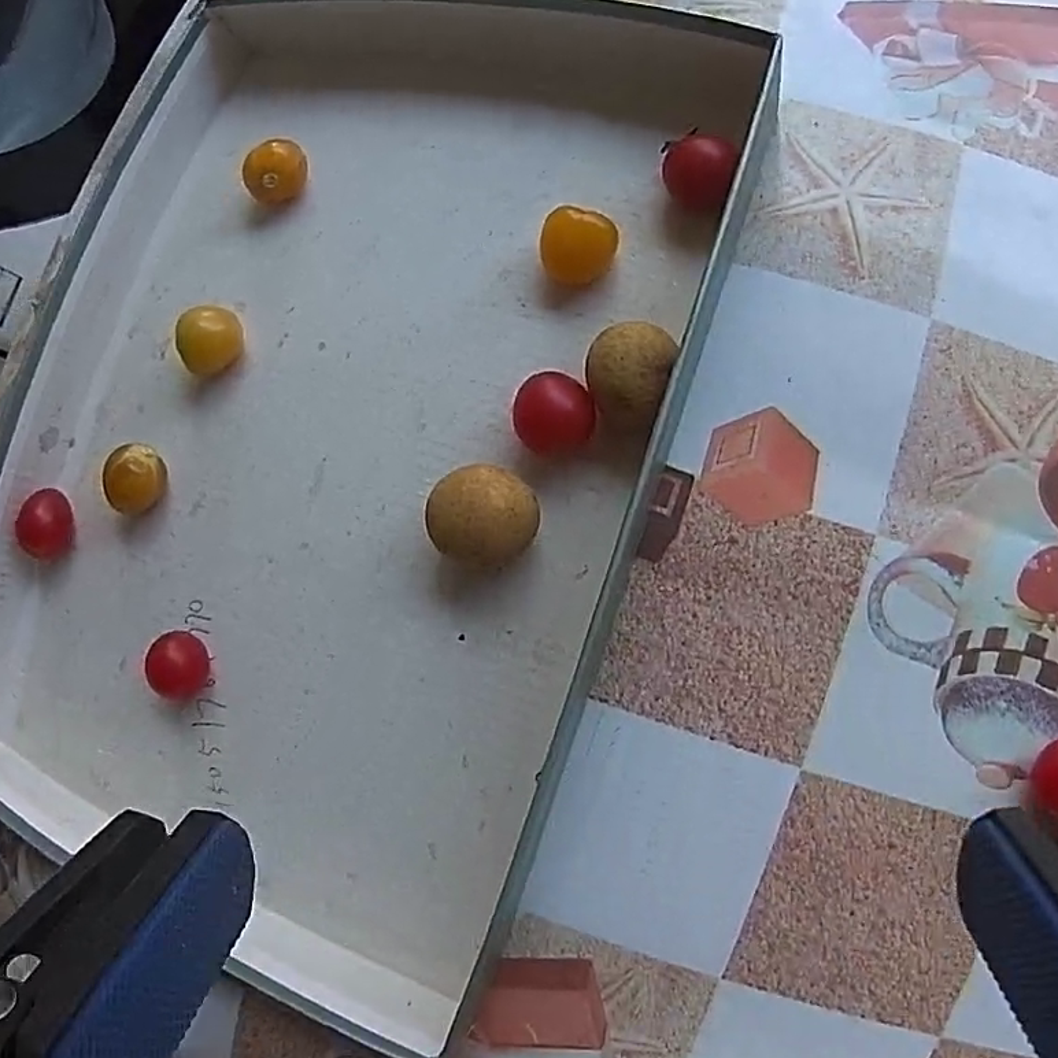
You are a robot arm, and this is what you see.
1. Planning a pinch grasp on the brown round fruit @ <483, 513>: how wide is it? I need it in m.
0.029 m
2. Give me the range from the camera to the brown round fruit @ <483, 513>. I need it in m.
0.202 m
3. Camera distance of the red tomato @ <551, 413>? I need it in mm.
206 mm
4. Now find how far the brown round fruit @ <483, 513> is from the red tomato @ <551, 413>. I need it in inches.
1.2 in
